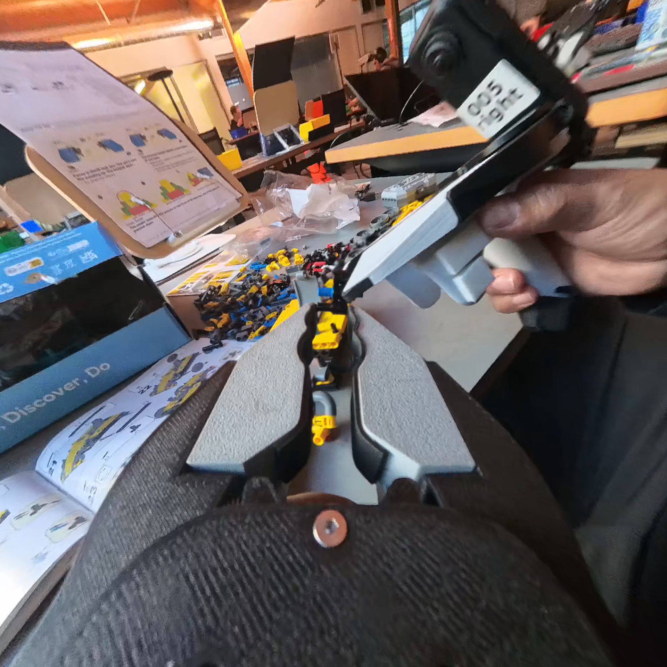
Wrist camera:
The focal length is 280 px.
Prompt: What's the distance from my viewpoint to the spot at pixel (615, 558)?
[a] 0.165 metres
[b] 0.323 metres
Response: [a] 0.165 metres

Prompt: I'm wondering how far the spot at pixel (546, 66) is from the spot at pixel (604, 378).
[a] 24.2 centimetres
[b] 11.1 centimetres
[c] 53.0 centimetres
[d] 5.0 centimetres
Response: [a] 24.2 centimetres

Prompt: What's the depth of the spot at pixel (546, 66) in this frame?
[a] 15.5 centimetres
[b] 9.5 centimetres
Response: [a] 15.5 centimetres

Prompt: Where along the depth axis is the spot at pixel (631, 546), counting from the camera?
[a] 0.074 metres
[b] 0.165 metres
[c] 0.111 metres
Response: [b] 0.165 metres

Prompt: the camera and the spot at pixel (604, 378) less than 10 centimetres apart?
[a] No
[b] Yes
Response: [a] No

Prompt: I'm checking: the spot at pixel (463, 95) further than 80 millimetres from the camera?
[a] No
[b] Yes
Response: [b] Yes

